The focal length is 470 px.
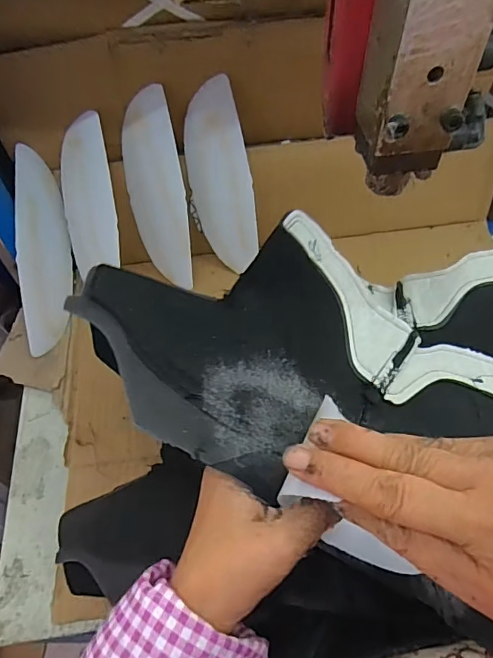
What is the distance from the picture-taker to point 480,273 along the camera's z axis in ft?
1.363

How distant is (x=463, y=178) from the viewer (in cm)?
59.7

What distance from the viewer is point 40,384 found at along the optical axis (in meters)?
0.521

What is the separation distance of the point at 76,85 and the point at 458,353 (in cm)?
43.9

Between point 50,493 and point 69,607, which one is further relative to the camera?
point 50,493

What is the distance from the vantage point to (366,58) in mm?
205

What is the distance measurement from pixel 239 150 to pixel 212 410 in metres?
0.347

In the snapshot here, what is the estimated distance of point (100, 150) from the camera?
0.485 meters

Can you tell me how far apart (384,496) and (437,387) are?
20.1 cm

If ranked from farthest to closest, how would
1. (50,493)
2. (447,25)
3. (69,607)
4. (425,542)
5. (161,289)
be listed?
1. (50,493)
2. (69,607)
3. (161,289)
4. (425,542)
5. (447,25)

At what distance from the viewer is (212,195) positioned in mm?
545

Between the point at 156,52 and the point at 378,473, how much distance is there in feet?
1.424

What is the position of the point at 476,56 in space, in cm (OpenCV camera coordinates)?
(8.8, -10.4, 17.9)

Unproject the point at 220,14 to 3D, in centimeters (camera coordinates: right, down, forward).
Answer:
(-2.4, -28.7, 42.8)

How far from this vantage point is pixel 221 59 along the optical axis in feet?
1.508

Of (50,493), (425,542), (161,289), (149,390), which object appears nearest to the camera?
(425,542)

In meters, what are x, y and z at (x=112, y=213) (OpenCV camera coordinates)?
(-0.146, -0.125, 0.509)

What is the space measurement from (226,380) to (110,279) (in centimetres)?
8.4

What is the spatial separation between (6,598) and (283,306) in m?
0.353

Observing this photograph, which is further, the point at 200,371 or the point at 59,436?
the point at 59,436

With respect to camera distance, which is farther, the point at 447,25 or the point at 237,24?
the point at 237,24

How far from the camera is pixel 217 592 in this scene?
0.237 meters

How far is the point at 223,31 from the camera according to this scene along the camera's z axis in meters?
0.439
